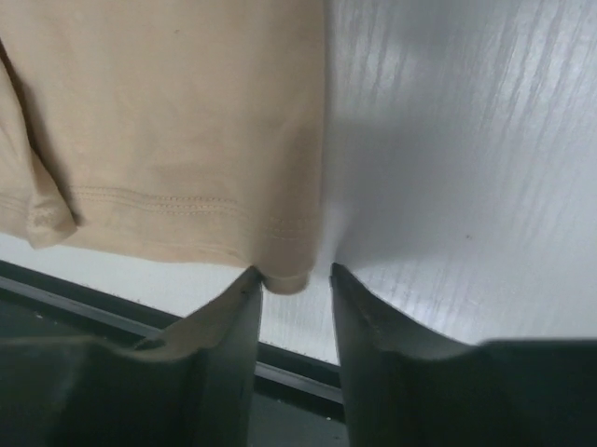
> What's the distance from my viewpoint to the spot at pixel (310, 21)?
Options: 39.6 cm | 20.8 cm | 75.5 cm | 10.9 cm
10.9 cm
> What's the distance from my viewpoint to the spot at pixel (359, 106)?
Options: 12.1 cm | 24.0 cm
12.1 cm
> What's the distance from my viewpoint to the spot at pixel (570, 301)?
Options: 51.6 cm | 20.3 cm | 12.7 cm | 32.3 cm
12.7 cm
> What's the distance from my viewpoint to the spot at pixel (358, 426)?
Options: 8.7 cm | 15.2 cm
8.7 cm
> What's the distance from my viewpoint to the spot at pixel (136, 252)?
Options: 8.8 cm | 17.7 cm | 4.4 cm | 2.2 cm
17.7 cm
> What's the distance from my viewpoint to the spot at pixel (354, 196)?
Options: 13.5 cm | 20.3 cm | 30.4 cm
13.5 cm
